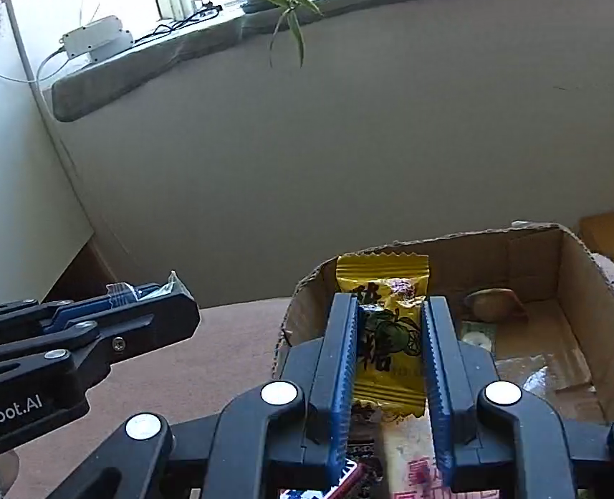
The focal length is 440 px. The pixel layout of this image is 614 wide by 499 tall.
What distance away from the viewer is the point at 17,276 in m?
0.682

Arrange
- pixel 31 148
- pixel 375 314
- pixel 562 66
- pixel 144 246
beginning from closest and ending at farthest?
pixel 375 314, pixel 562 66, pixel 31 148, pixel 144 246

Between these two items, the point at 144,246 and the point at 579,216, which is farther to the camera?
the point at 144,246

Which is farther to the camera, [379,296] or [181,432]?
[379,296]

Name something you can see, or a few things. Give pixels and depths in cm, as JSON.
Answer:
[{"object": "yellow candy", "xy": [385, 333], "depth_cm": 12.5}]

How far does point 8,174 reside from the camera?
2.194 ft

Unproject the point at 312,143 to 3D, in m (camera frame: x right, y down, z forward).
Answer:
(0.007, -0.165, 0.675)

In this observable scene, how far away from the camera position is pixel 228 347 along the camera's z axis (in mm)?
330

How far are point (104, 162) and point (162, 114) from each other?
0.175 metres

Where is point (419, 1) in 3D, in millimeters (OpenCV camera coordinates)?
(145, -338, 522)

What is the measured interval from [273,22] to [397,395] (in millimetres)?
585

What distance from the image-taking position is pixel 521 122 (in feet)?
1.969

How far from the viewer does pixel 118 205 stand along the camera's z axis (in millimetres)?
819

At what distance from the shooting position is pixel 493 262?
0.842 feet

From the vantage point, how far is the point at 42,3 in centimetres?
69.0

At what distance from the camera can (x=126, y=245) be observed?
0.877 meters

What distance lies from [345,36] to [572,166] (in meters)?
0.428

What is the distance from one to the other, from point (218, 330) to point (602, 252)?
0.606 meters
